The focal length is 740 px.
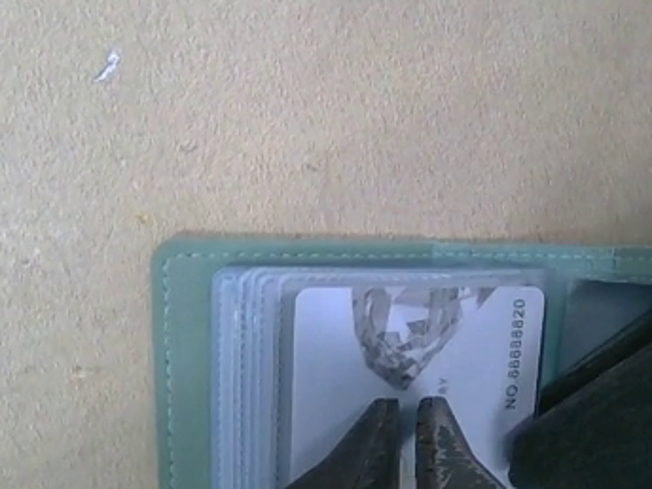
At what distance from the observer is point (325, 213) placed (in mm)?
160

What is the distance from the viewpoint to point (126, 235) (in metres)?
0.156

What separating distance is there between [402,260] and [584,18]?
0.223 ft

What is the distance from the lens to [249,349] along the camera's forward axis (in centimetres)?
15.0

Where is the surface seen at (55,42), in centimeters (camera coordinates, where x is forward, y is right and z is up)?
(14.9, -4.9, 3.7)

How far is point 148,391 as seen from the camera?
160 mm

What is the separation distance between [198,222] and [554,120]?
0.081m

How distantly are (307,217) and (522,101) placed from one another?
0.177ft

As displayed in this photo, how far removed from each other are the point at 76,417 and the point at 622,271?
12.5 centimetres

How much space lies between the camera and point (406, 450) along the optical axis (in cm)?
14.8

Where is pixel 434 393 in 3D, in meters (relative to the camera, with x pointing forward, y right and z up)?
(0.152, 0.023, -0.031)

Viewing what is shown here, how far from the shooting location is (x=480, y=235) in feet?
0.541

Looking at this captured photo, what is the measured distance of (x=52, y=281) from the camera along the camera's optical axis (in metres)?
0.155

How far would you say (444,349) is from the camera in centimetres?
15.1

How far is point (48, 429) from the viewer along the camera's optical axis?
0.521 feet

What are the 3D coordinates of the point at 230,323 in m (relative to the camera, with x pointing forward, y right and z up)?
(0.151, -0.019, -0.016)

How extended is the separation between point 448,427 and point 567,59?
0.090 m
